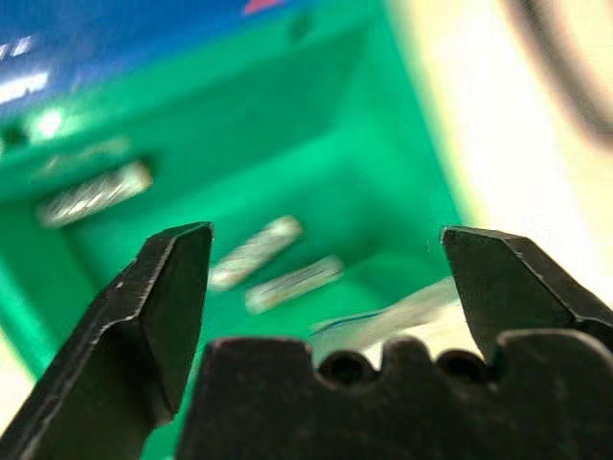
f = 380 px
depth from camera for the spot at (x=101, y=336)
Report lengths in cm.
~5.7 cm
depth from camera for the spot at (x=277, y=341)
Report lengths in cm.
~5.4 cm
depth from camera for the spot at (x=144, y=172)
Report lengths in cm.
~16.9 cm
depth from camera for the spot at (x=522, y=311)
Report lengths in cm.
~7.2 cm
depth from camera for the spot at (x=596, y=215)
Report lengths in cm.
~24.7 cm
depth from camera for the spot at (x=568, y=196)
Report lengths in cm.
~24.0 cm
